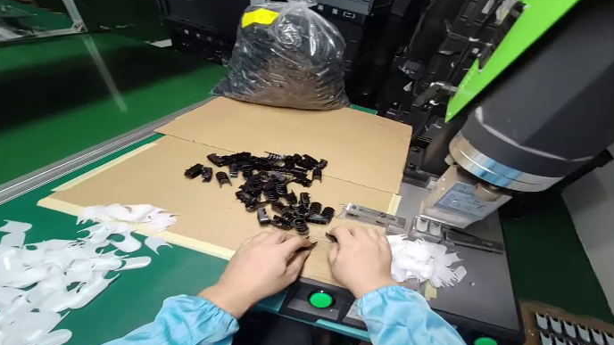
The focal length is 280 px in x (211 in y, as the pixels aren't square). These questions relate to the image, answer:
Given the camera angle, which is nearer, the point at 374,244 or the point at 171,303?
the point at 171,303

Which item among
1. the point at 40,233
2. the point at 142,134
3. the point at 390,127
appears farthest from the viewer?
the point at 390,127

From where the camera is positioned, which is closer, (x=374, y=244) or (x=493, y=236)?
(x=374, y=244)

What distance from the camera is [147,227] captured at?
0.505m

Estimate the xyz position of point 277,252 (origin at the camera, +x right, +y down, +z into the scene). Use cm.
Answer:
(-3.8, 15.0, 40.1)

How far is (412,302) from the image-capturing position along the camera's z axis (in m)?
0.326

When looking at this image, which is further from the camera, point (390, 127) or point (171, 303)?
point (390, 127)

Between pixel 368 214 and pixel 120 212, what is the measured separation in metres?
0.429

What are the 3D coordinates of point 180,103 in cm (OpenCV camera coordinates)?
(-60.4, -45.0, 159.8)

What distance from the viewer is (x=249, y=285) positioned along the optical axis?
367mm

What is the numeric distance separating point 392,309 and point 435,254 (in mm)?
219

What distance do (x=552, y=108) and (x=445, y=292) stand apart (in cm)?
42.8

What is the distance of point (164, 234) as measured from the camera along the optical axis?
1.631 ft

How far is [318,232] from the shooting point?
515 millimetres

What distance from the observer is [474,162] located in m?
0.326

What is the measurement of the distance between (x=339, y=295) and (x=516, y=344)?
0.337 metres

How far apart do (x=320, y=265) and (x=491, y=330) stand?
328mm

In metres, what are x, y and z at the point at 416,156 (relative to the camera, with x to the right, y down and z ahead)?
(0.312, -0.059, 0.769)

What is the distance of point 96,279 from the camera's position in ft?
1.401

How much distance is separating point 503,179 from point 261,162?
1.535 feet

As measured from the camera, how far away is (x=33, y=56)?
45.86 inches

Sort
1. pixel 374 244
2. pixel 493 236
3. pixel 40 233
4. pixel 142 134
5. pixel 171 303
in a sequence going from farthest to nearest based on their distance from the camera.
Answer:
1. pixel 142 134
2. pixel 493 236
3. pixel 40 233
4. pixel 374 244
5. pixel 171 303

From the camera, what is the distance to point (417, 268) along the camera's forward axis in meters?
0.466
